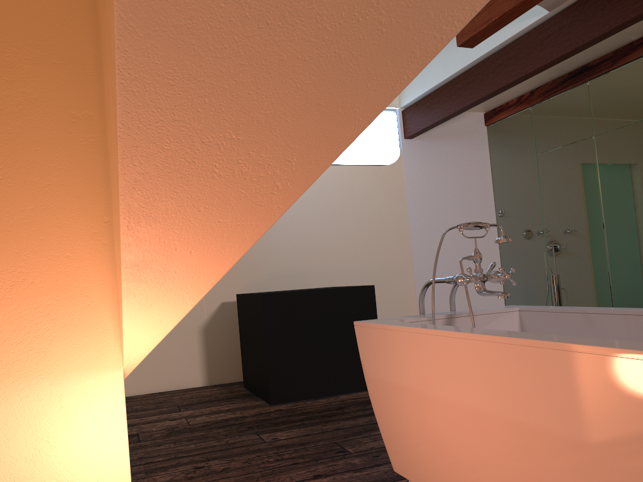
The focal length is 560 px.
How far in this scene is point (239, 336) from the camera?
4568 millimetres

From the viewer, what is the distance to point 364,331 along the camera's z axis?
2.17 meters

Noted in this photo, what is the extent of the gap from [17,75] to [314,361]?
2741 mm

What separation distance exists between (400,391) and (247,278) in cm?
315

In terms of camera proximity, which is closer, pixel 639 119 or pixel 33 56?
pixel 33 56

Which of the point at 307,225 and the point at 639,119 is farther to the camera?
the point at 307,225

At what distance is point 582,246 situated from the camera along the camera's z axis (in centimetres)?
490

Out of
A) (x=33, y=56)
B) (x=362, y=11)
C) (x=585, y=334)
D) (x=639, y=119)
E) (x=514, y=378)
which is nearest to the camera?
(x=362, y=11)

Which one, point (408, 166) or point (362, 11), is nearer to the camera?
point (362, 11)

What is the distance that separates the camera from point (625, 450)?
1.10 m

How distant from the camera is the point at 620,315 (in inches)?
75.1

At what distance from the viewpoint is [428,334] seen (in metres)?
1.74

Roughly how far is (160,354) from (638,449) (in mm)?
4085

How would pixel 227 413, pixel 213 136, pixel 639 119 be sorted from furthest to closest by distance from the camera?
pixel 639 119 > pixel 227 413 > pixel 213 136

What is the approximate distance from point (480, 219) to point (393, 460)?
4.20 meters

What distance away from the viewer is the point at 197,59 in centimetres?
84

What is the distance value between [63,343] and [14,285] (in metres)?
0.22

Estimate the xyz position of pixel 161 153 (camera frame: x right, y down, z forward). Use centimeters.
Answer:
(-28, -19, 98)

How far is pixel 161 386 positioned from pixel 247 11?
14.0 feet

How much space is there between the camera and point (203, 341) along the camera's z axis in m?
4.77

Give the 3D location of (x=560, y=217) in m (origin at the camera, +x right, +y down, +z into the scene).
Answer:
(2.20, -0.42, 5.12)

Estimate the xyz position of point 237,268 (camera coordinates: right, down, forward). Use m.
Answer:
(-0.74, 0.04, 4.91)

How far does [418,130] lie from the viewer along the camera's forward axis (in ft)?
17.7
